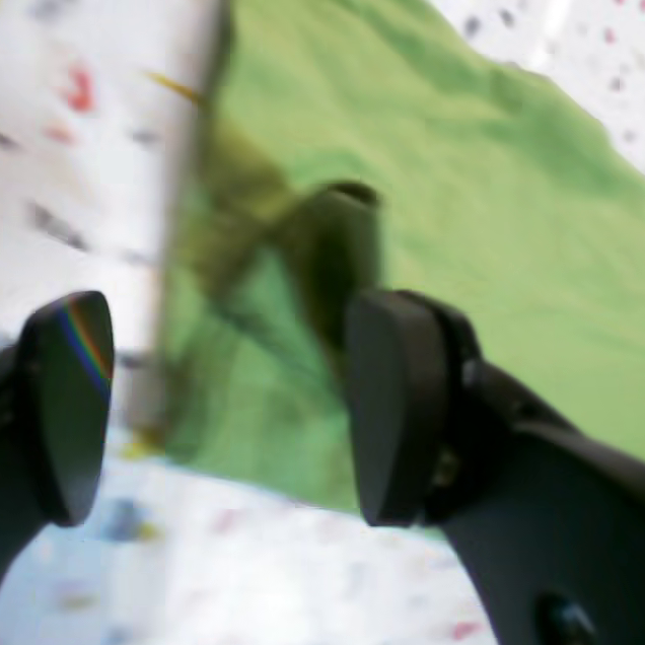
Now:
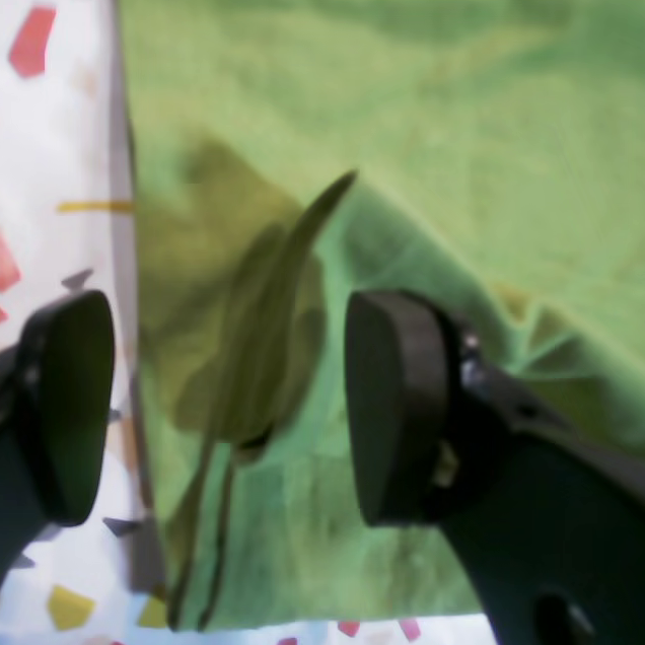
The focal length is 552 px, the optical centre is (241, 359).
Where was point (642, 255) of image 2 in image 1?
[529, 297]
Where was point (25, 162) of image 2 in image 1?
[129, 29]
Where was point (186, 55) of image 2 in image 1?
[272, 12]
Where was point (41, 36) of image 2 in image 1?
out of view
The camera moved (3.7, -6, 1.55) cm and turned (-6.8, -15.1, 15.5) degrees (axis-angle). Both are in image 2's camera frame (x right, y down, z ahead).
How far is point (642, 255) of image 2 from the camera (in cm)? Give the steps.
Match in image 1: (529, 297)
Lens distortion: small
With the camera's turn undone = (529, 297) rotated by (6.8, 15.1, -15.5) degrees = (716, 94)
Parallax in y = 94 - 255 = -161 px
Pixels from centre = 94 - 359 = -265 px
Depth = (focal length × move down - pixels from centre × move ahead) / parallax = (552 × (-6) - (-265) × 1.55) / (-161) = (-3312 - (-410.75)) / (-161) = -2901.25 / (-161) = 18.0 cm
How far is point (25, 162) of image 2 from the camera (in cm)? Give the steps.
Match in image 1: (129, 29)
Lens distortion: small
With the camera's turn undone = (129, 29) rotated by (6.8, 15.1, -15.5) degrees = (176, -25)
Parallax in y = -25 - 162 = -187 px
Pixels from centre = -25 - 359 = -384 px
Depth = (focal length × move down - pixels from centre × move ahead) / parallax = (552 × (-6) - (-384) × 1.55) / (-187) = (-3312 - (-595.2)) / (-187) = -2716.8 / (-187) = 14.5 cm
